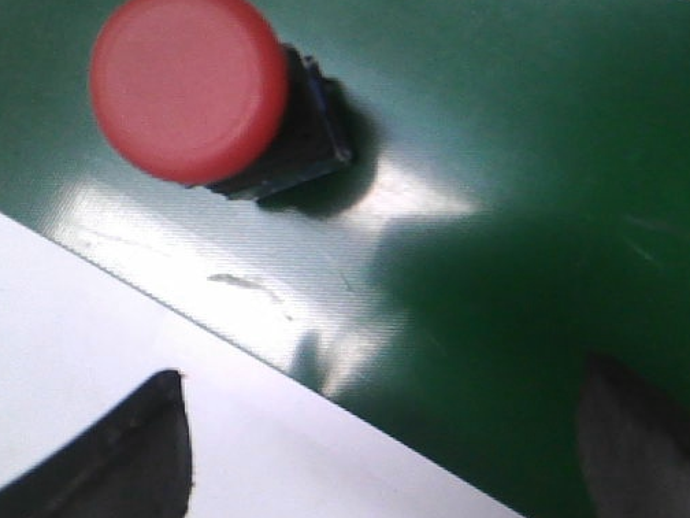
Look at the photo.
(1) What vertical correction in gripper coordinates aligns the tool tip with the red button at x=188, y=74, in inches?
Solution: 2.1 in up
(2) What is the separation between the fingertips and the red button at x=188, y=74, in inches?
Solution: 2.8 in
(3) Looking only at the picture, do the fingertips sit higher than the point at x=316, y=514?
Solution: yes
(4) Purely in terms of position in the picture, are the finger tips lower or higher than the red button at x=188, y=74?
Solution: lower
